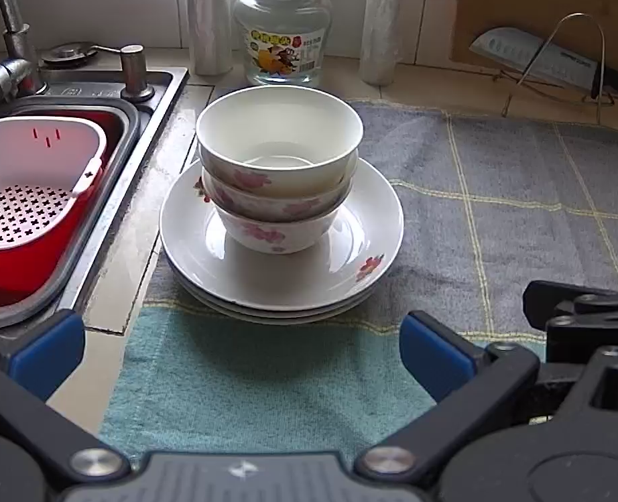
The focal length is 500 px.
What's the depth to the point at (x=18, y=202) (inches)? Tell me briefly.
From the lens, the point at (x=18, y=202) is about 19.5 in away.

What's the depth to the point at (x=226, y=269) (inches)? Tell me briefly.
From the lens, the point at (x=226, y=269) is about 13.9 in away.

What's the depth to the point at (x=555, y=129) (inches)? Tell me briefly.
From the lens, the point at (x=555, y=129) is about 21.9 in away.

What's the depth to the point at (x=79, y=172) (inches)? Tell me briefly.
From the lens, the point at (x=79, y=172) is about 19.6 in away.

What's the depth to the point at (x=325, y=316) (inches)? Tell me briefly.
From the lens, the point at (x=325, y=316) is about 12.6 in away.

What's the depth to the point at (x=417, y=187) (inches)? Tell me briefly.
From the lens, the point at (x=417, y=187) is about 18.1 in away.

